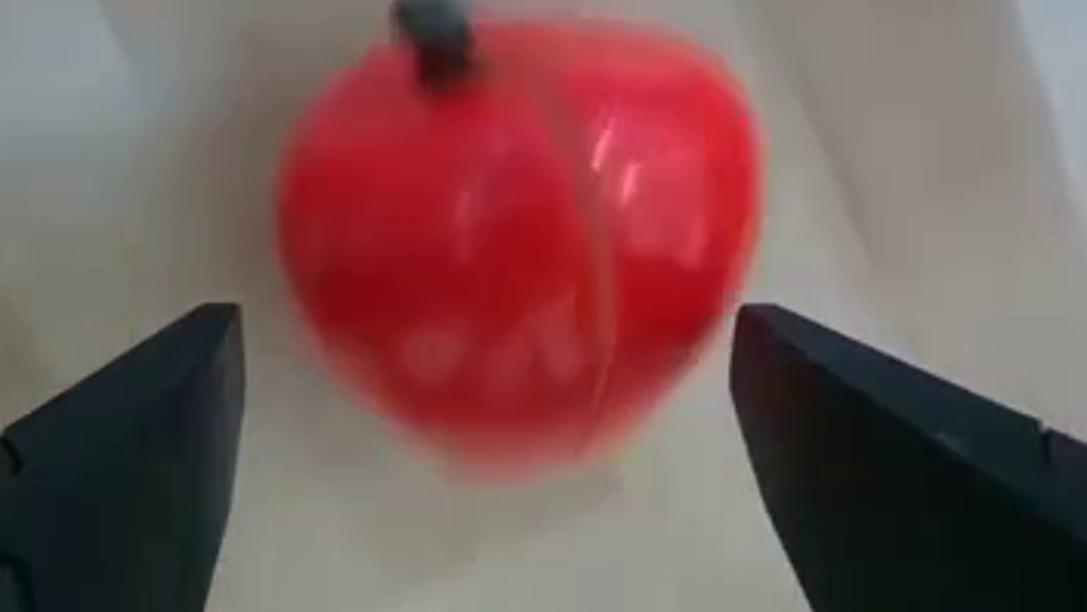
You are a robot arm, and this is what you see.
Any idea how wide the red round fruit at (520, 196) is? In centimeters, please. Approximately 5.2 centimetres.
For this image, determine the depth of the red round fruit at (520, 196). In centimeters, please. It's 10.5 centimetres away.
